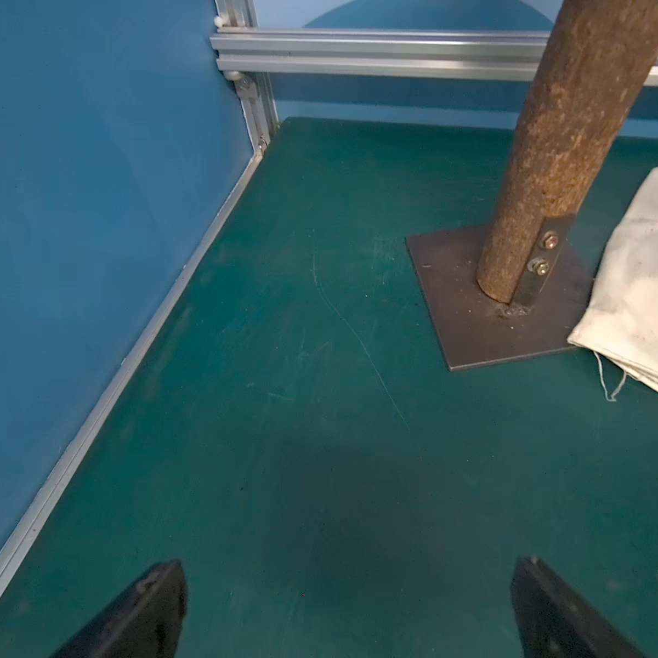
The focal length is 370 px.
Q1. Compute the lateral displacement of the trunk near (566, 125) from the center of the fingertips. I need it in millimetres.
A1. 110 millimetres to the right.

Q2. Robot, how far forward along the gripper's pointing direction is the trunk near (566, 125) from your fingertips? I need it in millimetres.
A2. 155 millimetres.

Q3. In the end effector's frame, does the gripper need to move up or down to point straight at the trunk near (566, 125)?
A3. Up.

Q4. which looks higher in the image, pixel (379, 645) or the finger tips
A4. The finger tips.

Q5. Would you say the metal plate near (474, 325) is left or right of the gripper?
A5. Right.

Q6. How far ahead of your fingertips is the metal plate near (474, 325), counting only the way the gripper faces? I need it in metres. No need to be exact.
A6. 0.20 metres.

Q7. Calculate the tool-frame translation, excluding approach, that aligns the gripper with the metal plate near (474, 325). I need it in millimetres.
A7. 95 millimetres to the right, 20 millimetres down.

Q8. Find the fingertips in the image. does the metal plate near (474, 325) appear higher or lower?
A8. Higher.

